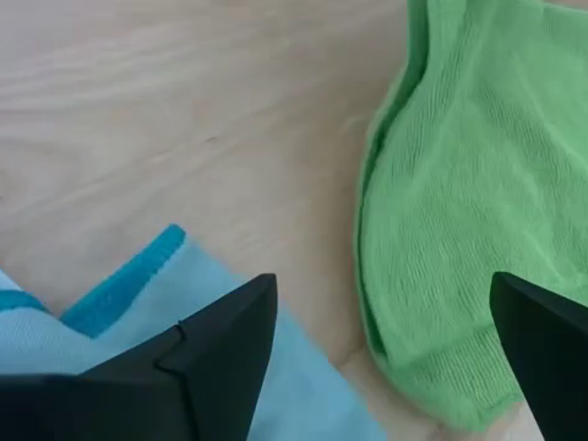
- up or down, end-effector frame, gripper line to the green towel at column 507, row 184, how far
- 0.6cm up
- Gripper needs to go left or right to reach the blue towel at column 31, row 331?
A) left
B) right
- A)
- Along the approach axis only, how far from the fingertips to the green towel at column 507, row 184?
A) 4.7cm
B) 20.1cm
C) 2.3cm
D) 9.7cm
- D)
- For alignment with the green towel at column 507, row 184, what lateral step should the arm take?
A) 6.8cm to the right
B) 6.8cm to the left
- A)
